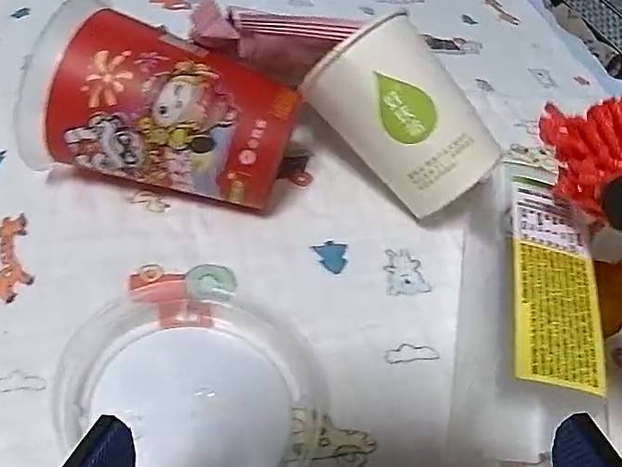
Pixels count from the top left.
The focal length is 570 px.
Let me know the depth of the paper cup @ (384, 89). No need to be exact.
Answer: 23 centimeters.
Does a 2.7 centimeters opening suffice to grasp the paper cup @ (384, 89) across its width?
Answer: No.
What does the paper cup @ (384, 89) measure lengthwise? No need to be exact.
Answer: 8 centimeters.
